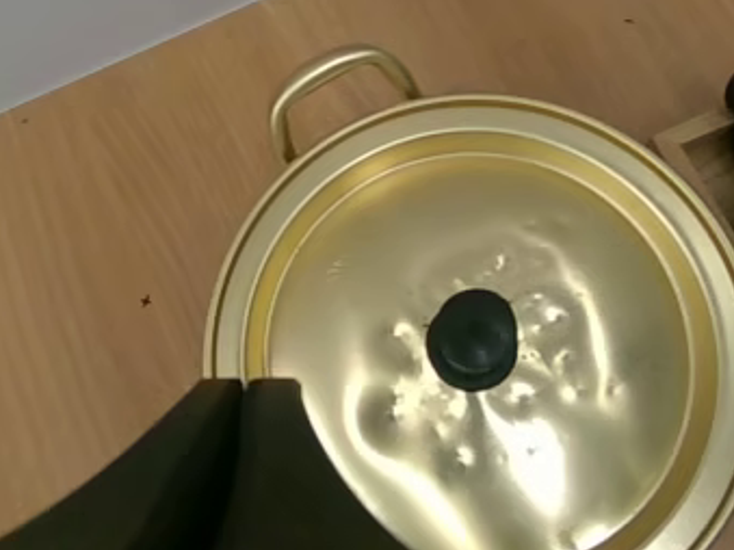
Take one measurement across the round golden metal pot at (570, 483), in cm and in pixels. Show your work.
Physical size ≈ 18.6 cm
Opposite edges: (271, 117), (718, 529)
Size in pixels = √((718 − 271)² + (529 − 117)²) = 608 px
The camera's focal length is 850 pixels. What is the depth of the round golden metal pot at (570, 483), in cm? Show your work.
Distance = focal length × physical size ÷ size in pixels = 850 × 18.6 ÷ 608 = 26.0 cm
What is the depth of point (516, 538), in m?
0.246
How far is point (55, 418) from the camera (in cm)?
34.5
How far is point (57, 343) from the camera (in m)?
0.357
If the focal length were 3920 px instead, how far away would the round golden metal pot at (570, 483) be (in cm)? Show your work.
Distance = focal length × physical size ÷ size in pixels = 3920 × 18.6 ÷ 608 = 119.9 cm
